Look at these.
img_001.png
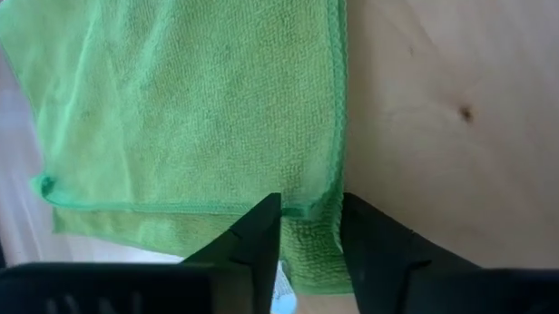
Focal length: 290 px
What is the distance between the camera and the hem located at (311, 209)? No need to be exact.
109 millimetres
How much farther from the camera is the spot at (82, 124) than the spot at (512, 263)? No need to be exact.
139 millimetres
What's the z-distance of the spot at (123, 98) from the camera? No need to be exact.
180 millimetres
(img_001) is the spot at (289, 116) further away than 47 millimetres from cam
yes
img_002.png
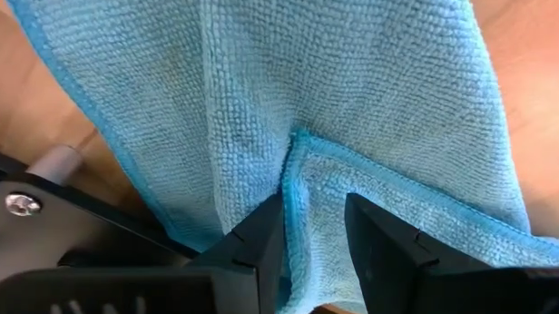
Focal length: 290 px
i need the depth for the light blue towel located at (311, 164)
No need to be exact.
107 millimetres
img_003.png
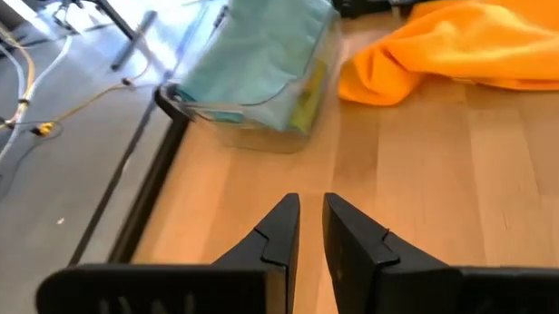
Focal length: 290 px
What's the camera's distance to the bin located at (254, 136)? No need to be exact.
399 millimetres
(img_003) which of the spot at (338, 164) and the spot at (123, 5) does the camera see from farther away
the spot at (123, 5)
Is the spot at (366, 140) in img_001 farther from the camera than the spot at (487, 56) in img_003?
no
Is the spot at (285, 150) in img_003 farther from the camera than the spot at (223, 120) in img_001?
yes
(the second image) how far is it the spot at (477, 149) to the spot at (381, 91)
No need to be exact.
41 millimetres
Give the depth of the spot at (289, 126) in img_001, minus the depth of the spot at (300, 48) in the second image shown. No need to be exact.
30 millimetres
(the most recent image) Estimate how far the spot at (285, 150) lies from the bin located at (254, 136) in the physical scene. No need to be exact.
54 millimetres
